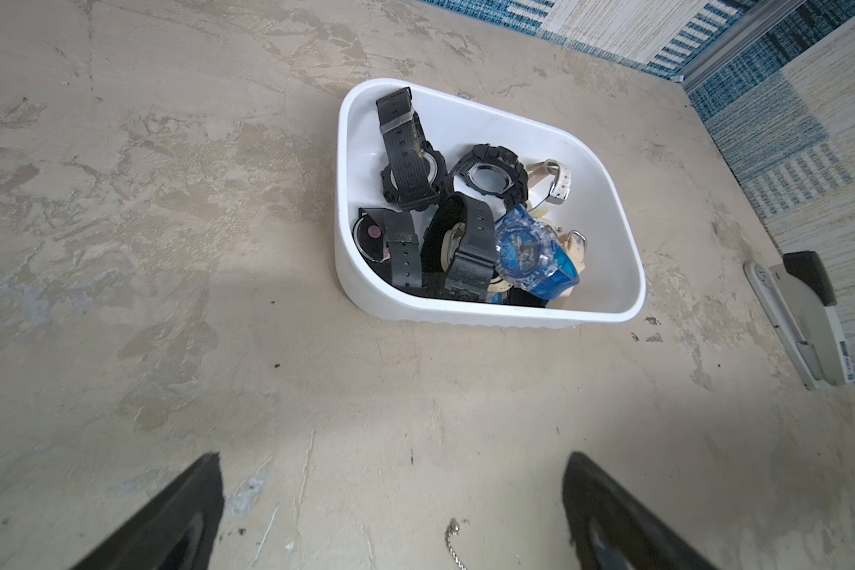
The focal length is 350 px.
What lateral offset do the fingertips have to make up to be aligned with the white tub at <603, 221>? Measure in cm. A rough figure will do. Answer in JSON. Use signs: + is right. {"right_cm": 19}
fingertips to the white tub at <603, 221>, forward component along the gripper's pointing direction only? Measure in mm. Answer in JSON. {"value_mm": 235}
